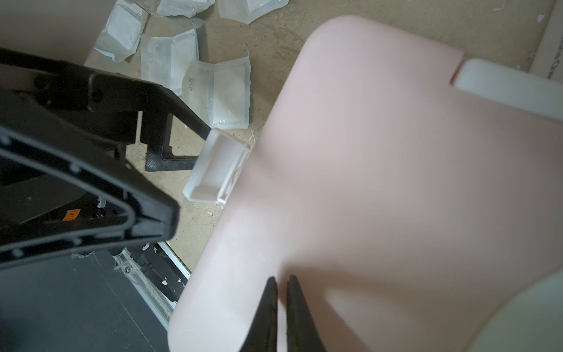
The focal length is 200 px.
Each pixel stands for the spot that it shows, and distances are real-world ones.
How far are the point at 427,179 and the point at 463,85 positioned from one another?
0.039 m

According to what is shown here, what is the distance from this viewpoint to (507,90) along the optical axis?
0.078 m

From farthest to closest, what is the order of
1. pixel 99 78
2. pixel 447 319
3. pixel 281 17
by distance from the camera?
1. pixel 281 17
2. pixel 99 78
3. pixel 447 319

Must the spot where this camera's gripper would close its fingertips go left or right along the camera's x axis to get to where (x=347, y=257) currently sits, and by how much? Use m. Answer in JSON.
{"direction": "right", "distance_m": 0.031}

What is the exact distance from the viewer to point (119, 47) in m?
0.356

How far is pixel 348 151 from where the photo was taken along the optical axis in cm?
9.2

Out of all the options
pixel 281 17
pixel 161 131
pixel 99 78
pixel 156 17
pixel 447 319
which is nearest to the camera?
pixel 447 319

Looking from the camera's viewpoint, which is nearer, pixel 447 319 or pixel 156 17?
pixel 447 319

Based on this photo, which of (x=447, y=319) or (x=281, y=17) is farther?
(x=281, y=17)

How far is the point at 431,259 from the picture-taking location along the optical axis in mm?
82

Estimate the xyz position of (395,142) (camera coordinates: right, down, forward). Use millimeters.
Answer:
(51, -13, 87)

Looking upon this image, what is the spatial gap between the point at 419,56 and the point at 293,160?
0.230 ft

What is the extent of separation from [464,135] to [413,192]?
29 mm

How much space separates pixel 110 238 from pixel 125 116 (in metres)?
0.106

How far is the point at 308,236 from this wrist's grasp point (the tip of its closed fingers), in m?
0.027

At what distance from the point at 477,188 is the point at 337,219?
0.055 m

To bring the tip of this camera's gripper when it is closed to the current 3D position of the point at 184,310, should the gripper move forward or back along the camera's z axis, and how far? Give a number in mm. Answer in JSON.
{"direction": "forward", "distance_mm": 18}

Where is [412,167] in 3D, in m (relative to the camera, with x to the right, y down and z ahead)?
(0.057, -0.003, 0.085)

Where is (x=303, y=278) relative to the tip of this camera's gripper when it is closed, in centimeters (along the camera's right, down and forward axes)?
(1.1, -0.4, 0.0)

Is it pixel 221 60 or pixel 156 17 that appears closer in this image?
pixel 221 60

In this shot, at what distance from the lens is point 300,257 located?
9.6 centimetres

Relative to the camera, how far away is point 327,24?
0.100 metres

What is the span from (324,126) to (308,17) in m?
0.245

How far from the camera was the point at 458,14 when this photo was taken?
0.715 ft

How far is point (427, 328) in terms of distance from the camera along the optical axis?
0.080 meters

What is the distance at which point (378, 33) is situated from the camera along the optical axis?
0.304ft

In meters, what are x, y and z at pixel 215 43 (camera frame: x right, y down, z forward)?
(-0.098, -0.189, 0.305)
